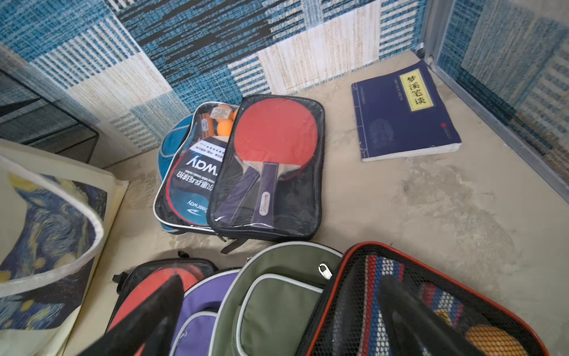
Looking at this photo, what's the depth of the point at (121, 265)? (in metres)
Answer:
roughly 0.374 m
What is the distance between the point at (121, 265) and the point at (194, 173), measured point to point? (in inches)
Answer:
roughly 8.6 in
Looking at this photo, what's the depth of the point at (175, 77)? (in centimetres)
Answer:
roughly 44.4 cm
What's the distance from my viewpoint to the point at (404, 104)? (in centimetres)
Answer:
roughly 34.1 cm
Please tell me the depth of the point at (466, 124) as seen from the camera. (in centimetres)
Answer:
roughly 30.3 cm
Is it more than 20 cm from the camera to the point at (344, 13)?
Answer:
yes
